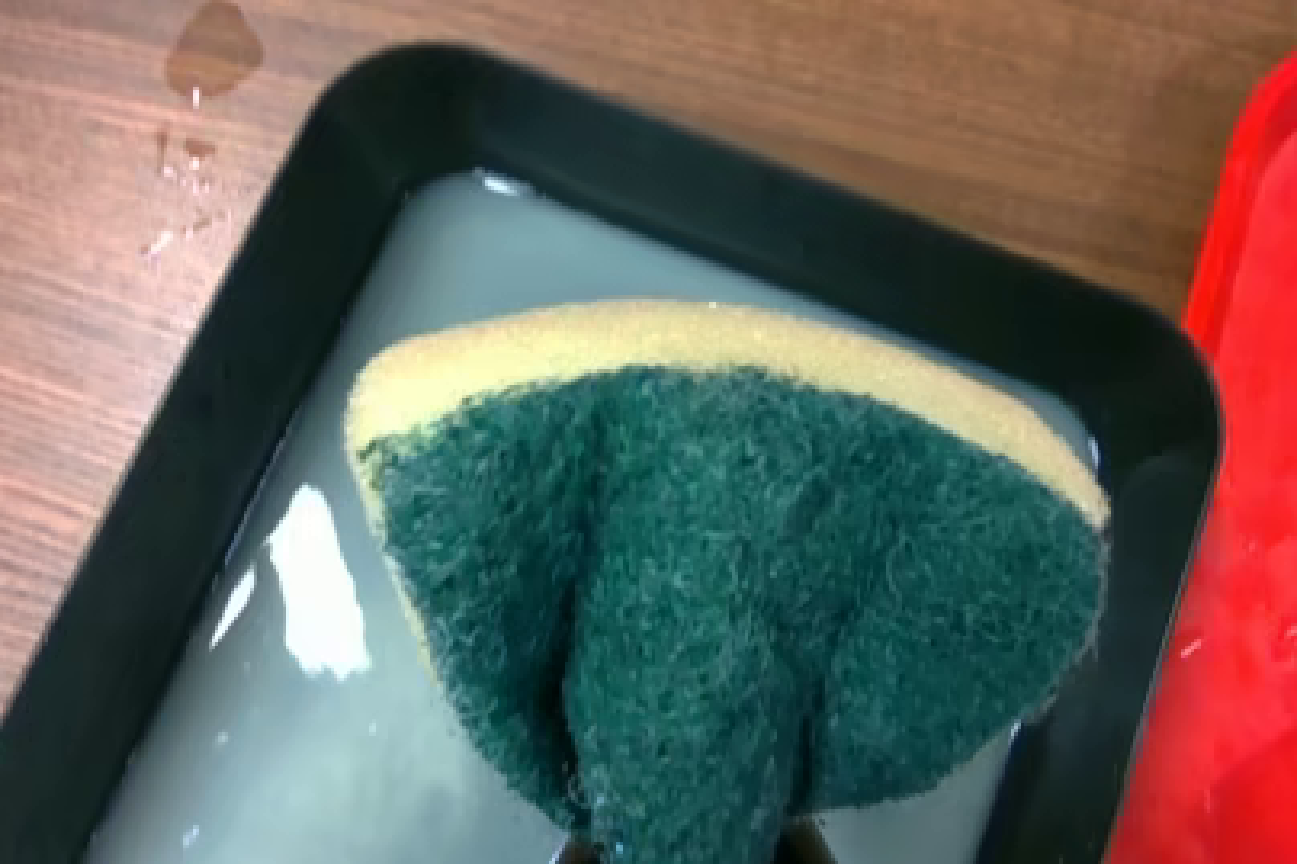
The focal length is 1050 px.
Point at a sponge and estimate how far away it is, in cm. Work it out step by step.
Location: (746, 534)
Edges: (484, 753), (974, 384)
Size in the image = √((974 - 484)² + (753 - 384)²) = 613 px
Physical size ≈ 4.3 cm
Depth = focal length · physical size / size in the image = 1050 · 4.3 / 613 = 7.4 cm
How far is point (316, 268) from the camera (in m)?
0.22
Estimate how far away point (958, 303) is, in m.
0.22
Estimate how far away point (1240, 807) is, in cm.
22.2
